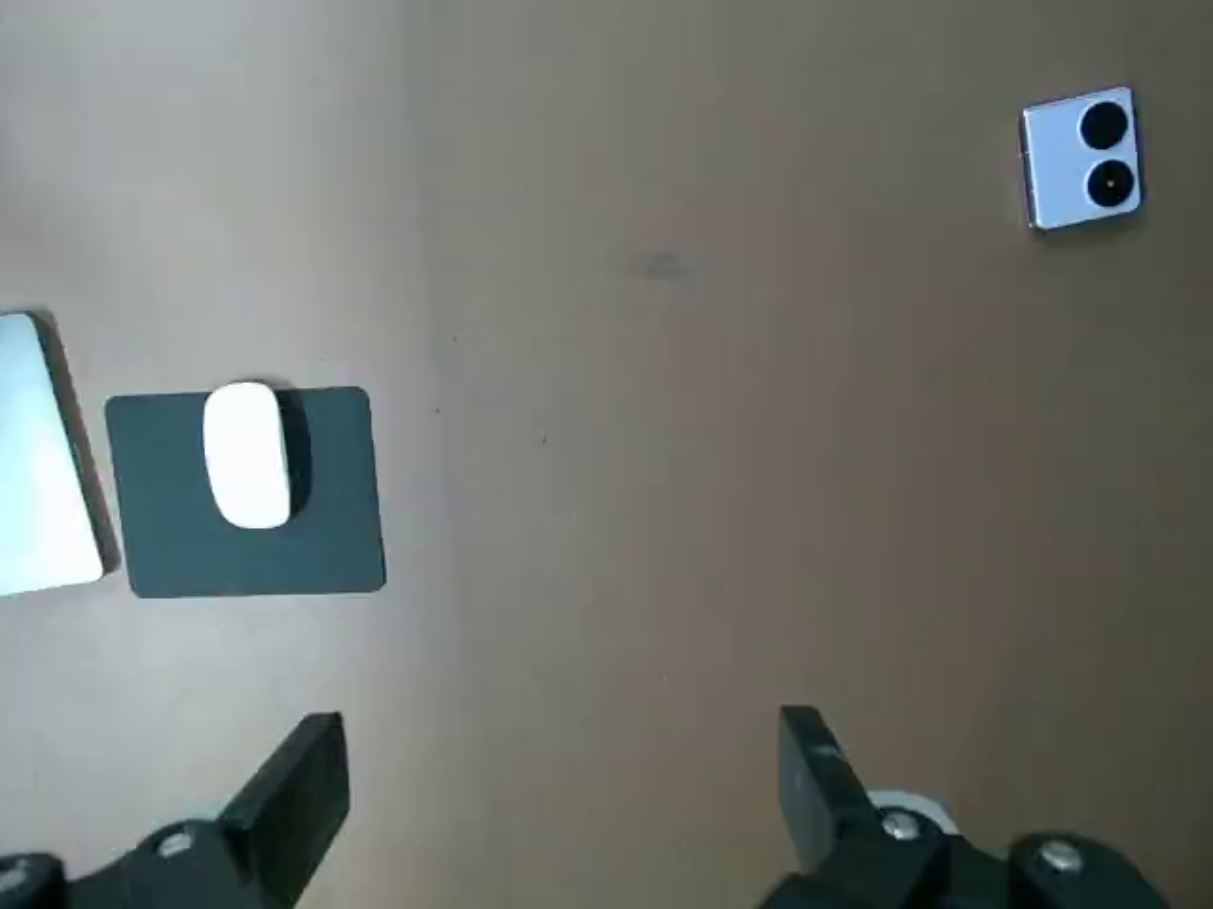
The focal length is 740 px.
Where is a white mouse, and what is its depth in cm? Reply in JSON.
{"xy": [241, 417], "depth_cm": 55.3}
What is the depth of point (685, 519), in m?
0.57
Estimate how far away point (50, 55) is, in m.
0.53
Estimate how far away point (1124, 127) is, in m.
0.51
